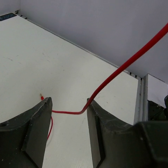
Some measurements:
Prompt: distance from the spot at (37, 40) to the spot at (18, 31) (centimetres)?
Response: 8.9 cm

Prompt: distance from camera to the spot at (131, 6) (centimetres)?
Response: 55.9 cm

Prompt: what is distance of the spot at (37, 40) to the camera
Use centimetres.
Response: 57.3 cm

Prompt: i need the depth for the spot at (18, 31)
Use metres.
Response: 0.570 m

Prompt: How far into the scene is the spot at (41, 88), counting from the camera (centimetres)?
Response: 42.0 cm

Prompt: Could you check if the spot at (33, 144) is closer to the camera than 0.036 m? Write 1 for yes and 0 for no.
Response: 0

